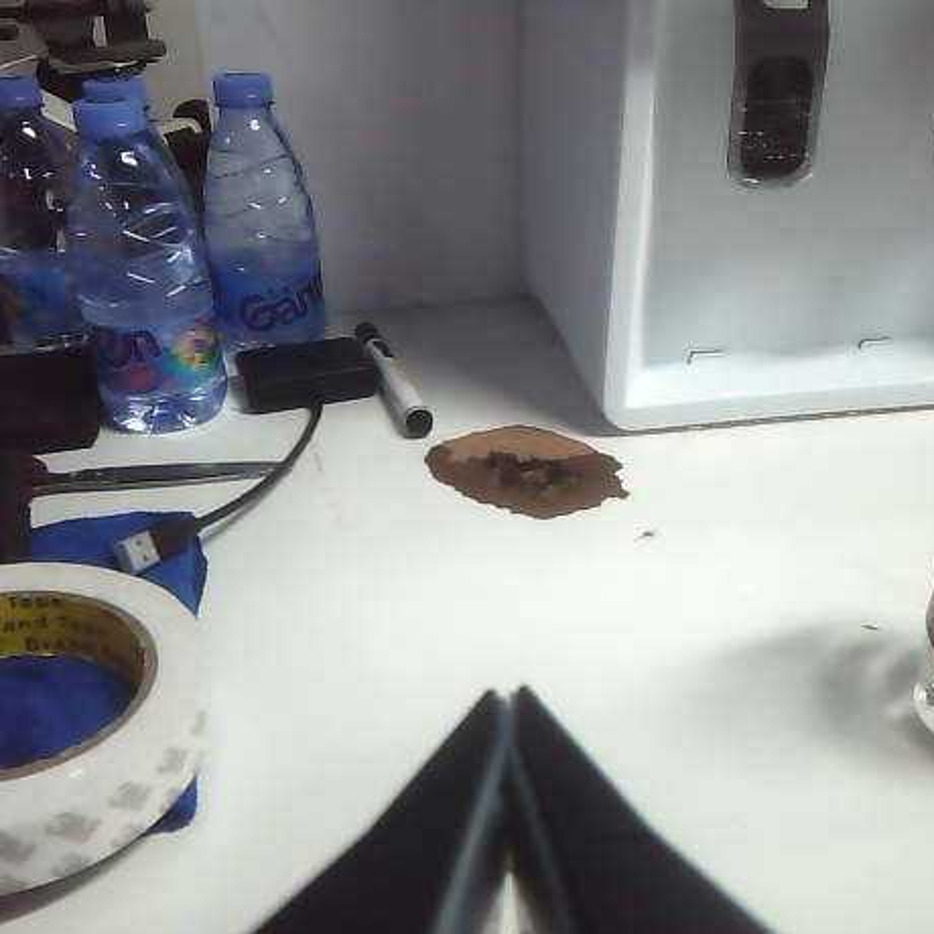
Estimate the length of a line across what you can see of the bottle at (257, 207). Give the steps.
True span ~ 15.2 cm
Edge pixels: (239, 73), (276, 343)
Span in pixels = sqrt((276 - 239)**2 + (343 - 73)**2) = 273 px
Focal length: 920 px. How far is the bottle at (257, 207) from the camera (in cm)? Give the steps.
Depth = focal length * true span / span in pixels = 920 * 15.2 / 273 = 51.2 cm
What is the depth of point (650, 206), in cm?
43.8
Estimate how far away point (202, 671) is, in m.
0.295
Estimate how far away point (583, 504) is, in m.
0.441
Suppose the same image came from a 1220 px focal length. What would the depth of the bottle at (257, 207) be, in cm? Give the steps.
Depth = focal length * true span / span in pixels = 1220 * 15.2 / 273 = 67.9 cm
